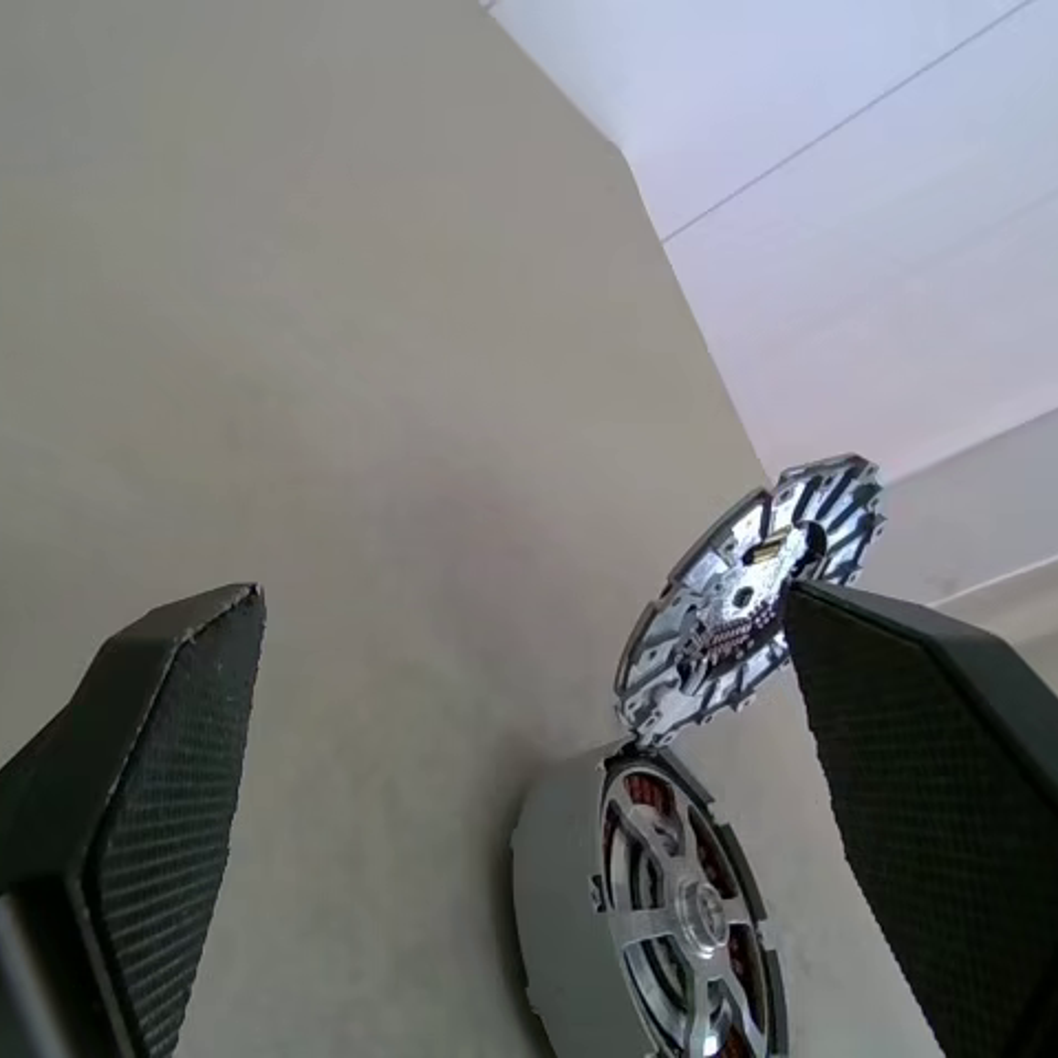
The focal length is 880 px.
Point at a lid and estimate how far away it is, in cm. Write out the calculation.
Pixel: (702, 649)
Edge pixels: (635, 732), (859, 457)
Span in the image = sqrt((859 - 635)^2 + (732 - 457)^2) = 355 px
Physical span: about 8.7 cm
Depth = focal length * physical span / span in the image = 880 * 8.7 / 355 = 21.6 cm
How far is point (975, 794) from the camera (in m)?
0.07
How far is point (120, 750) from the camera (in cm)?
6.5
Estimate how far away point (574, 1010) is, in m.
0.20
